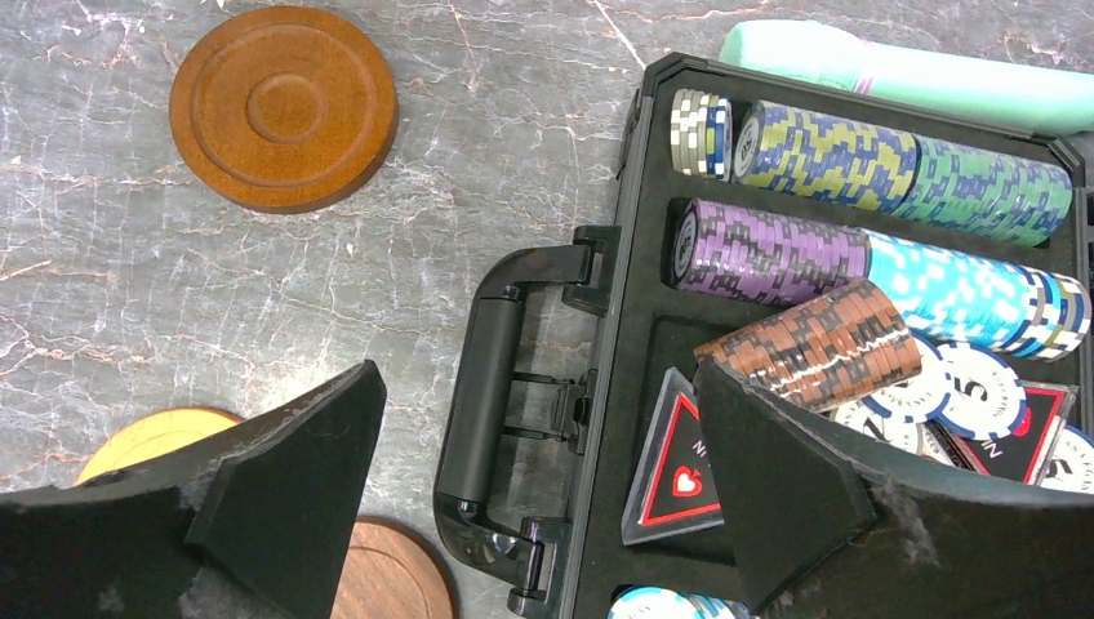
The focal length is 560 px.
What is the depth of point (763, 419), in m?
0.105
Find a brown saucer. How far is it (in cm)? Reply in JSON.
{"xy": [283, 90], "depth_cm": 28.1}
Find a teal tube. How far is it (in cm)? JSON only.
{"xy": [1035, 99], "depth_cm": 28.9}
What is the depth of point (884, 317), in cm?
18.8
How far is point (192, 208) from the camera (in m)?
0.274
